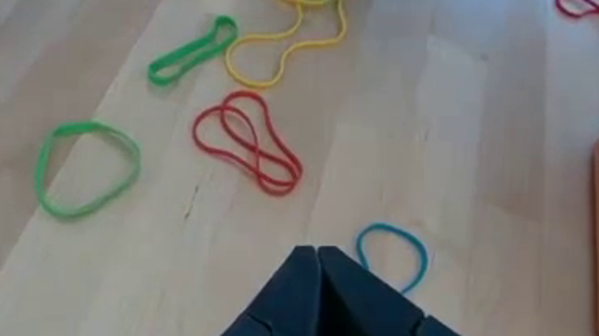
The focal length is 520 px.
<question>Estimate how far the surface at (181, 26) lies from the surface at (477, 16) in the physical scene. I need it in millimeters. Number only.</question>
<answer>234</answer>
<question>Estimate how far the surface at (464, 188) lies from the surface at (358, 179) in the physical scene. I need it in millimeters. Number only.</question>
<answer>70</answer>
<question>Estimate how far the surface at (527, 256) lies from the surface at (205, 266) in the physical scene. I need it in millimeters. Number only.</question>
<answer>193</answer>
<question>Order the surface at (358, 179) and the surface at (350, 8) by distance to the camera: which is closest?</question>
<answer>surface at (358, 179)</answer>
<question>distance from camera to the surface at (205, 266), in millimeters? Number only.</question>
<answer>269</answer>
<question>Give me the range from the camera to the surface at (477, 16). I need it in millimeters. Number only.</question>
<answer>426</answer>
<question>The surface at (464, 188) closer than 190 mm to the lens?</question>
<answer>no</answer>
<question>What depth does the camera see the surface at (181, 26) at, in millimeters? Number only.</question>
<answer>345</answer>
